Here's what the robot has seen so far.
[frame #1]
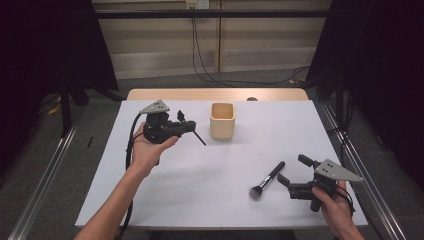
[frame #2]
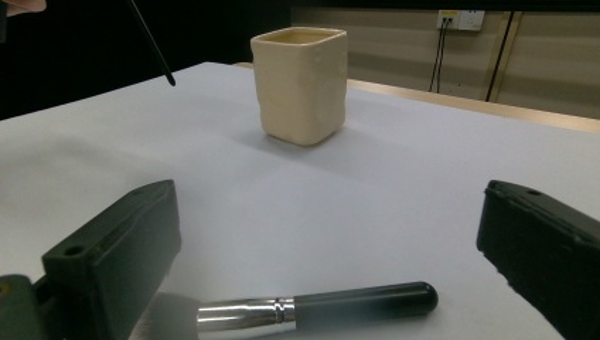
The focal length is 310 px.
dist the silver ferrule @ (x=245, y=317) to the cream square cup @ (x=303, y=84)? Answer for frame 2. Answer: 20.9 centimetres
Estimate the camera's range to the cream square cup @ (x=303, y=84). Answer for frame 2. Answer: 29.3 centimetres
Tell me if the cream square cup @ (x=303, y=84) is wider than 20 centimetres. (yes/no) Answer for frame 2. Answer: no
